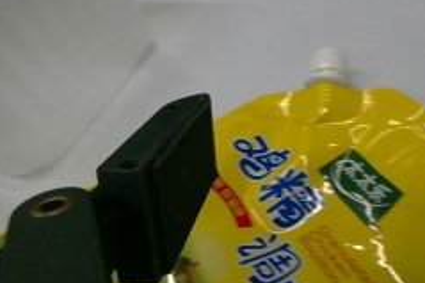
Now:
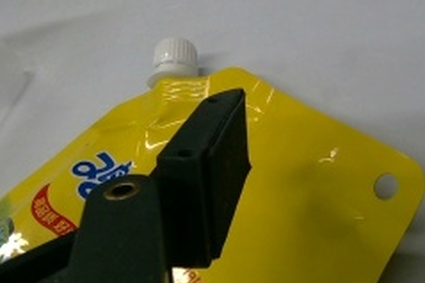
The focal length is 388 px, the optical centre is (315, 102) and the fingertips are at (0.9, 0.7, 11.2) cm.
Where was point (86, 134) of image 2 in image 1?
[237, 114]
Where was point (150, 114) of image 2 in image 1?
[307, 112]
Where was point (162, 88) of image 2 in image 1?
[319, 91]
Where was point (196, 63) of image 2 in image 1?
[349, 75]
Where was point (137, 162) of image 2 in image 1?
[296, 152]
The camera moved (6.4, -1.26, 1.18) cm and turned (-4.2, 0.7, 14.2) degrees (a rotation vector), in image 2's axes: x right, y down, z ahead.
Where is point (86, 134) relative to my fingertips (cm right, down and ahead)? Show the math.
Match in image 1: (237, 114)
Lens distortion: small
With the camera's turn undone = (237, 114) rotated by (4.2, -0.7, -14.2) degrees = (234, 105)
Disparity in x = 234 - 86 = 148 px
Pixels from centre = 234 - 315 = -81 px
Depth = (focal length * move right - pixels from centre * move ahead) / disparity = (388 * 6.4 - (-81) * 1.18) / 148 = (2483.2 - (-95.58)) / 148 = 2578.78 / 148 = 17.4 cm
Right of the camera = (x - centre x) * depth / focal length = (86 - 315) * 17.4 / 388 = -10.3 cm
Down from the camera = (y - centre y) * depth / focal length = (134 - 102) * 17.4 / 388 = 1.4 cm
Offset = (right, down, depth) - fingertips = (-10.3, 1.4, 17.4) - (0.9, 0.7, 11.2) = (-11.2, 0.7, 6.2) cm
Between the fingers? no
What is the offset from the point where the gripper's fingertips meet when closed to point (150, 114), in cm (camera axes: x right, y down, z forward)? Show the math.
Match in image 1: (307, 112)
Lens distortion: small
With the camera's turn undone = (307, 112) rotated by (4.2, -0.7, -14.2) degrees = (301, 86)
Disparity in x = 301 - 150 = 151 px
Pixels from centre = 301 - 315 = -14 px
Depth = (focal length * move right - pixels from centre * move ahead) / disparity = (388 * 6.4 - (-14) * 1.18) / 151 = (2483.2 - (-16.52)) / 151 = 2499.72 / 151 = 16.6 cm
Right of the camera = (x - centre x) * depth / focal length = (150 - 315) * 16.6 / 388 = -7.1 cm
Down from the camera = (y - centre y) * depth / focal length = (114 - 102) * 16.6 / 388 = 0.5 cm
Offset = (right, down, depth) - fingertips = (-7.1, 0.5, 16.6) - (0.9, 0.7, 11.2) = (-8.0, -0.2, 5.4) cm
Between the fingers? no
